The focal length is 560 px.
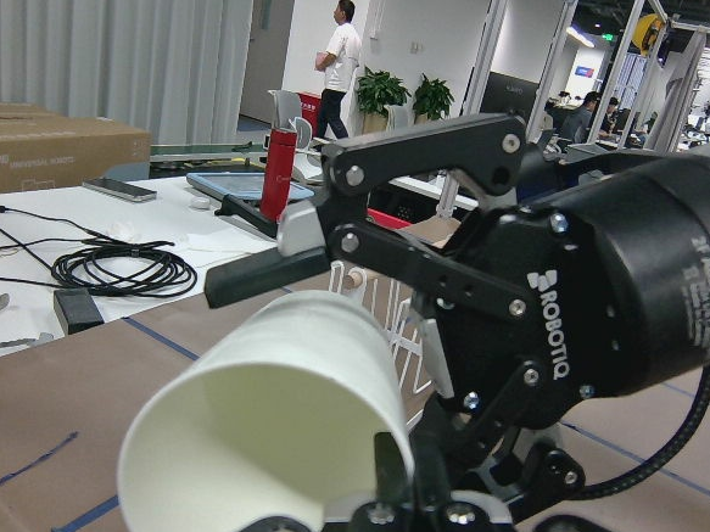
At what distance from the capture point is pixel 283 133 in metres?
1.327

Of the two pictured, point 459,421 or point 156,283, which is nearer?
point 459,421

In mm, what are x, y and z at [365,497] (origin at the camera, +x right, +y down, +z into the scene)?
(3, 53, 130)

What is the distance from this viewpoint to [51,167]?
9.105 feet

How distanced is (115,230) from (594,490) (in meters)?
1.098

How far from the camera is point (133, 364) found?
2.048 ft

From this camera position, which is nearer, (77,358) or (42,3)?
(77,358)

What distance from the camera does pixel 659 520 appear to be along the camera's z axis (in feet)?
1.818

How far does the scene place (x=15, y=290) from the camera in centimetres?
86.8

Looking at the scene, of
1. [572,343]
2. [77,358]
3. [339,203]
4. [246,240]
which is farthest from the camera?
[246,240]

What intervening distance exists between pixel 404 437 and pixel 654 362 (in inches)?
3.32

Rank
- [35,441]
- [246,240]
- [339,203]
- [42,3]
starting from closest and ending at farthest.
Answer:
[339,203], [35,441], [246,240], [42,3]

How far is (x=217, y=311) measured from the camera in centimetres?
77.1

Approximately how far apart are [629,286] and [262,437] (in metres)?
0.131

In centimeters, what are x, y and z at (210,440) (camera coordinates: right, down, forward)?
(-4.8, 5.7, 18.7)

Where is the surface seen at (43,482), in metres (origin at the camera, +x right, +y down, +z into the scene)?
(-0.247, 0.172, 0.454)

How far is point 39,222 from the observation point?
1.122m

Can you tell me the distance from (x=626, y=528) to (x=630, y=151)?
1.535ft

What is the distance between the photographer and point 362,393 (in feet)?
0.473

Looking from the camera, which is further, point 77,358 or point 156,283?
point 156,283

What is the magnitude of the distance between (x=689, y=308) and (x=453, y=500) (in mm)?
102

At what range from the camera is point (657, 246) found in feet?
0.561

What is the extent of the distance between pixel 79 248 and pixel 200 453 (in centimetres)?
97.4
